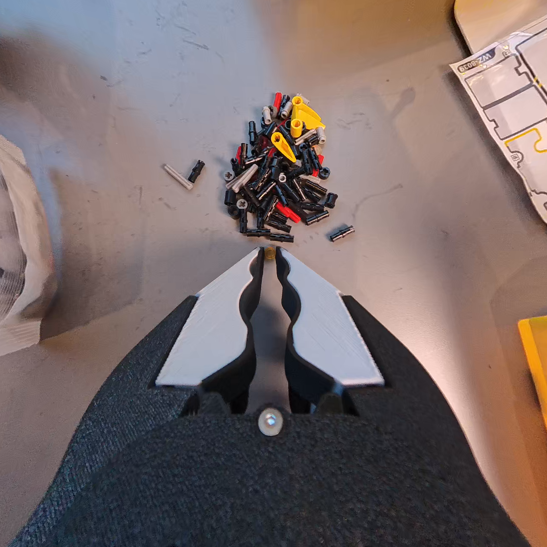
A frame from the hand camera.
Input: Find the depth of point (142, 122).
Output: 0.17 m
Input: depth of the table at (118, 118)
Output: 0.17 m
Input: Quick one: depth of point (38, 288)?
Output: 0.13 m
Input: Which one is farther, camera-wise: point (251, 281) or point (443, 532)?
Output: point (251, 281)
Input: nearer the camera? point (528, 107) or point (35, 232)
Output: point (35, 232)
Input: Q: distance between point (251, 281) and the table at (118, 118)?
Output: 0.17 m
